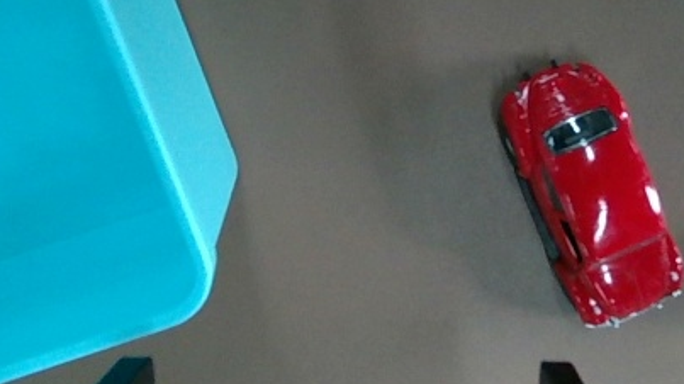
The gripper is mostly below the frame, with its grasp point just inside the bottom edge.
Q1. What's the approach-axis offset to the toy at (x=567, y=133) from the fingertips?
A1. 79 mm.

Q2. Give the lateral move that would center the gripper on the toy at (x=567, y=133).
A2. Right: 73 mm.

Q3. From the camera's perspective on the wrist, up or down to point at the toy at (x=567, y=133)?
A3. Up.

